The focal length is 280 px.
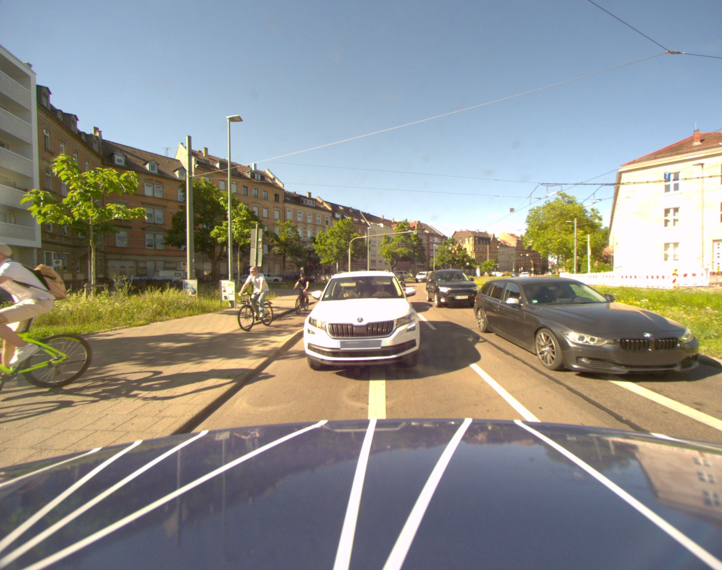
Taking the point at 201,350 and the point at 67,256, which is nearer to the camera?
the point at 201,350

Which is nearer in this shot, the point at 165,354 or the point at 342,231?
the point at 165,354

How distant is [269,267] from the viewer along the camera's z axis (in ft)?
179

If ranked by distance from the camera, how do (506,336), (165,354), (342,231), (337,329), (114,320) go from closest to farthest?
(337,329), (506,336), (165,354), (114,320), (342,231)

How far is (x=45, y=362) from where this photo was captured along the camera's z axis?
3779 millimetres

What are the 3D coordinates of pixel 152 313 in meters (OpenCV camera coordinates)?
(-6.77, 0.93, 9.60)

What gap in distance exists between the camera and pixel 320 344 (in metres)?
4.02

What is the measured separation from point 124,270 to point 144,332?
39.9 m

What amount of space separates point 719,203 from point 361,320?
40141mm

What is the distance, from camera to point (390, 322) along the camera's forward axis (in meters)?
4.20

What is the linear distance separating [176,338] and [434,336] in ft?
21.9

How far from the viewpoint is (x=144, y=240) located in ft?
132

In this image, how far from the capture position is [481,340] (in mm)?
6741

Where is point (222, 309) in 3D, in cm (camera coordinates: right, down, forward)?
(-611, 109, 1291)

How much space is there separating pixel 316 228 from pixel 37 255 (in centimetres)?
4319

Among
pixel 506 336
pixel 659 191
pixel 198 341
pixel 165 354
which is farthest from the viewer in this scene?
pixel 659 191

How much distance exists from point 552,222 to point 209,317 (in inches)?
2694

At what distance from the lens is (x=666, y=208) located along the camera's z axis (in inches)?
1054

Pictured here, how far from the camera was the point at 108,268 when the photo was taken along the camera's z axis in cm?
3749

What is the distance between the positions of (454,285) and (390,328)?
8595 mm

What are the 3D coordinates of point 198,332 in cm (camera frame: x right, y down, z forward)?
(-454, 134, 825)

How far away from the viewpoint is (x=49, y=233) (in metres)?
26.4

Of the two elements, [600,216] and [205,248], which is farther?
[600,216]
